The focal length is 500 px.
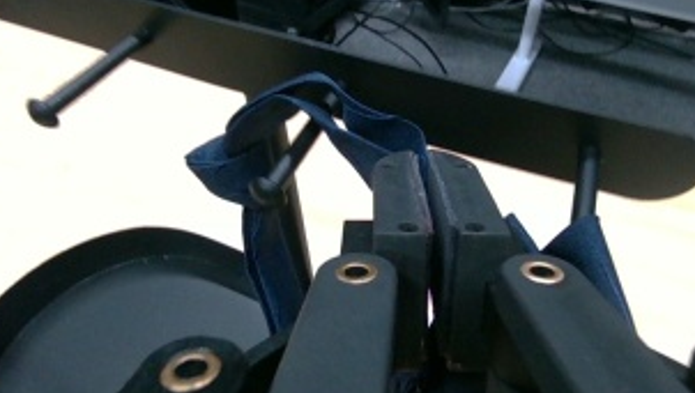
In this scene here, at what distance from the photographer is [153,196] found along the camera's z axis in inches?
14.54

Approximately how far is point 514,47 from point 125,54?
1.714m

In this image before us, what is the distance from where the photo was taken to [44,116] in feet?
0.426

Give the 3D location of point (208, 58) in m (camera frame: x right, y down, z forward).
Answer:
(-0.041, -0.041, 0.150)

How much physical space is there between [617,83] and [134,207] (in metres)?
1.546

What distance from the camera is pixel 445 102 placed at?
12.4 centimetres

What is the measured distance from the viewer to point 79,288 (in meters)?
0.314

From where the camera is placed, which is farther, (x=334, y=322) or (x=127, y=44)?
(x=127, y=44)

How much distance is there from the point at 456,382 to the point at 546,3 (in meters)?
1.992

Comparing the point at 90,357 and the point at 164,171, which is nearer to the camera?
the point at 90,357

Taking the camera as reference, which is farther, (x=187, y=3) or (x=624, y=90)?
(x=187, y=3)

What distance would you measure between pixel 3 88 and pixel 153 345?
1.092 feet

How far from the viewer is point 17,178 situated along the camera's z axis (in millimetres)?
391

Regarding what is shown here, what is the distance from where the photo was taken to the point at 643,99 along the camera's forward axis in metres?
1.434

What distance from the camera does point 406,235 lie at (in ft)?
0.258

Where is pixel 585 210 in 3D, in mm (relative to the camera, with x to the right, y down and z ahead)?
(43, 3, 88)

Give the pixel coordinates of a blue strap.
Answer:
(353, 132)

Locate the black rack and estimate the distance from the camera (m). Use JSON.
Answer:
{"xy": [468, 127], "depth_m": 0.127}

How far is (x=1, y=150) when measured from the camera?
0.414 metres
